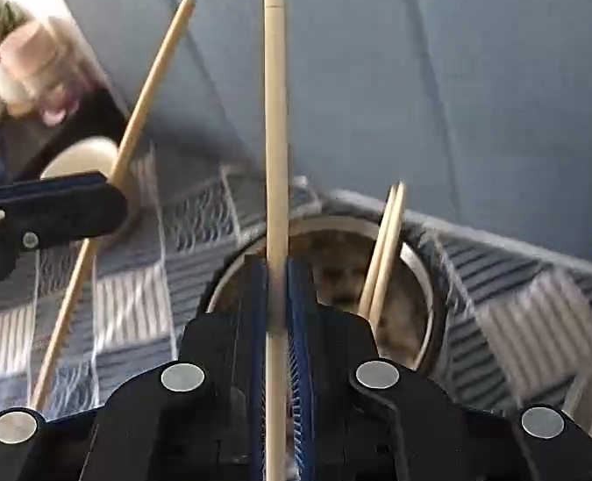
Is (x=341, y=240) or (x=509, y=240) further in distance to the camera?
(x=509, y=240)

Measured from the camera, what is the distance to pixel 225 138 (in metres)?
0.490

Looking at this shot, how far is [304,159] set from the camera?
1.446ft

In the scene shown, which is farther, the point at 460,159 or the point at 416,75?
the point at 460,159

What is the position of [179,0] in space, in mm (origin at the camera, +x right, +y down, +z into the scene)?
(-85, -172, 357)

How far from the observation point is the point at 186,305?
44.4cm

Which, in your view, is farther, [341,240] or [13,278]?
[13,278]

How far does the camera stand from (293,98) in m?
0.380

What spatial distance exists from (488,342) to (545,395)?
57 millimetres

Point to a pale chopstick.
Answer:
(274,97)

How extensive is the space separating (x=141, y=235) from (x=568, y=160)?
380 mm

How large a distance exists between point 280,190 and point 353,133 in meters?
0.266

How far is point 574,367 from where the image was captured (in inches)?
12.60

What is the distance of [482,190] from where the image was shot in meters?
0.346

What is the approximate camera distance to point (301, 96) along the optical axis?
37.3 cm

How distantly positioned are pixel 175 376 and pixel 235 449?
0.016 m

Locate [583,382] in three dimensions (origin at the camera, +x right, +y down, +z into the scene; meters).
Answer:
(0.166, 0.089, 0.277)

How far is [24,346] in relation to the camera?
459 mm
